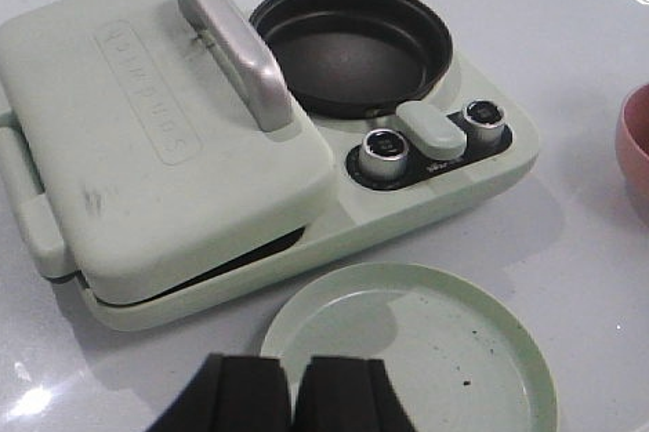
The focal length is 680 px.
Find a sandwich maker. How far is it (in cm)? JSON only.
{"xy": [187, 162], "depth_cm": 40.9}
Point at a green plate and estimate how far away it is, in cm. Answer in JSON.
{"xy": [468, 373], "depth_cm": 44.5}
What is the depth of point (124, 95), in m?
0.442
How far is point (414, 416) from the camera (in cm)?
42.5
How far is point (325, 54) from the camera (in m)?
0.576
